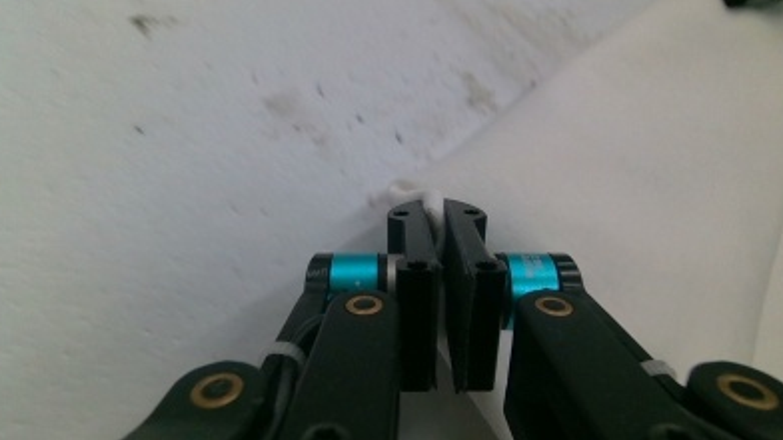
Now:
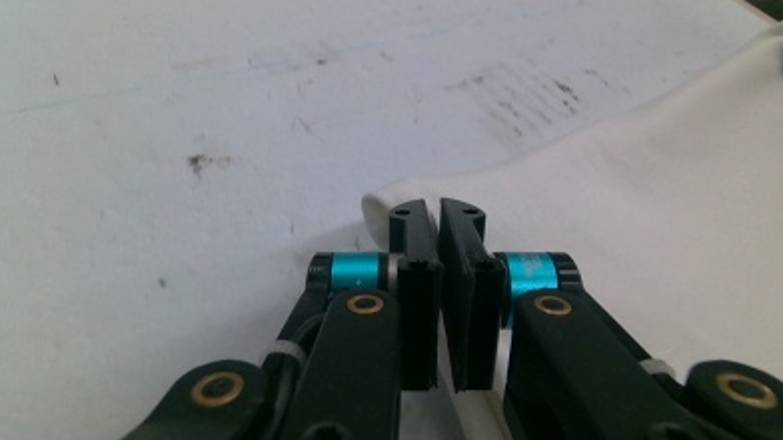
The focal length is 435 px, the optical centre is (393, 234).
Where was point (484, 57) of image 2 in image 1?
out of view
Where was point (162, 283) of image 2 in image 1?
[140, 130]
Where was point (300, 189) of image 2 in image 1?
[254, 43]
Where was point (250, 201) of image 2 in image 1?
[207, 56]
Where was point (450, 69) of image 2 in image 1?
out of view
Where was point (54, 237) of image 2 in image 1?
[10, 95]
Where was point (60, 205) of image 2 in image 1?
[5, 65]
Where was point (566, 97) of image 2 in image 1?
out of view
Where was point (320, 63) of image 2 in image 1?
out of view
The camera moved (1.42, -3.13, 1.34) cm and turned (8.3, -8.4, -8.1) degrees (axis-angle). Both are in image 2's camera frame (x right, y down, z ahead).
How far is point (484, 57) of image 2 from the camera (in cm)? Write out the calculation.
In image 1: out of view, so can't triangulate
Depth ≈ 22.3 cm
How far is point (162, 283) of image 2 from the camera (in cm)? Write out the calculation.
In image 1: (140, 130)
Lens distortion: small
Corrected for the turn = (140, 130) rotated by (-8.3, 8.4, 8.1) degrees = (235, 172)
Shift in y = 172 − 283 = -111 px
Pixels from centre = 172 − 234 = -62 px
Depth = (focal length × move down − pixels from centre × move ahead) ÷ shift = (435 × (-3.13) − (-62) × 1.34) ÷ (-111) = (-1361.55 − (-83.08)) ÷ (-111) = -1278.47 ÷ (-111) = 11.5 cm
